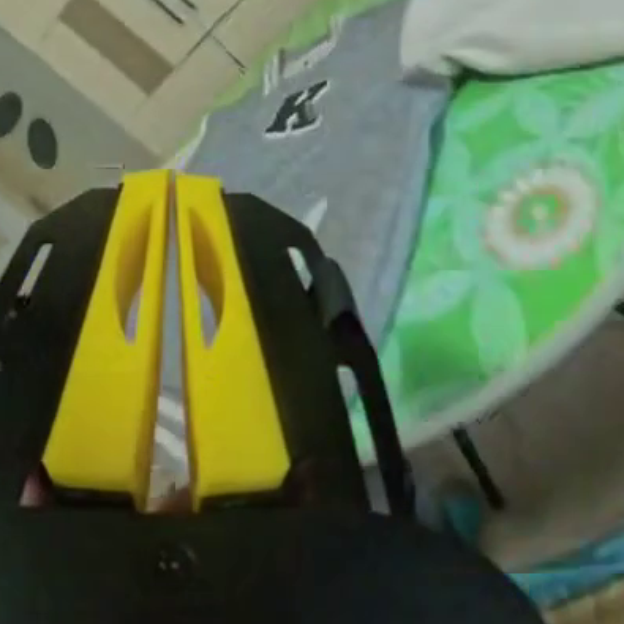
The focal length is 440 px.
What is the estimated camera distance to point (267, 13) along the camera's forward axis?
3.793ft

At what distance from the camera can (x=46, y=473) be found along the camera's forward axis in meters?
0.06

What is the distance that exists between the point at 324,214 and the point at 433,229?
119 mm

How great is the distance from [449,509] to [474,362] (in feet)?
3.12

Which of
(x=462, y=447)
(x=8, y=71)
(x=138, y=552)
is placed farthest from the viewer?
(x=8, y=71)

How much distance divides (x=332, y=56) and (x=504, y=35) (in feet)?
1.14

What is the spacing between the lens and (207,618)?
4.6cm

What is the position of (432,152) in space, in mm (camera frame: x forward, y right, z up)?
(381, 113, 136)

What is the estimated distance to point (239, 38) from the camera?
1193 millimetres

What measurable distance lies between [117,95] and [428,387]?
4.676 feet

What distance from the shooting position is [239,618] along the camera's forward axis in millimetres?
47

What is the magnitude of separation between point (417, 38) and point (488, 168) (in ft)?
0.80

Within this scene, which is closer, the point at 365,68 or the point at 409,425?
the point at 409,425

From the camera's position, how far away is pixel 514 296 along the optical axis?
0.26m

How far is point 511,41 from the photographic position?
1.160 feet

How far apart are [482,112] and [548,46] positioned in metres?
0.09

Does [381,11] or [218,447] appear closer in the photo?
[218,447]

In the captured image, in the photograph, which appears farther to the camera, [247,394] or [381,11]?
[381,11]

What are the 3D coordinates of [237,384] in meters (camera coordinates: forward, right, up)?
(0.074, -0.012, -0.012)

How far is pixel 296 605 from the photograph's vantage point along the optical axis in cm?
5.0

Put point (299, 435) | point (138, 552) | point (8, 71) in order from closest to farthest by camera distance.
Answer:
point (138, 552)
point (299, 435)
point (8, 71)

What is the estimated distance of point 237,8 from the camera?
1.13 metres

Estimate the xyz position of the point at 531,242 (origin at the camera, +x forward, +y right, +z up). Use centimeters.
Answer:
(27.3, 14.3, 3.8)
